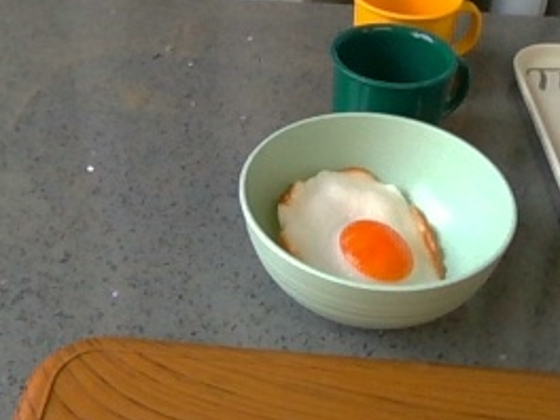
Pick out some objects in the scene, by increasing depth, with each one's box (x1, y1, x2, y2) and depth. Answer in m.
- fried egg: [278, 168, 445, 284], 0.424 m
- light green bowl: [240, 112, 518, 329], 0.429 m
- green mug: [331, 23, 471, 123], 0.520 m

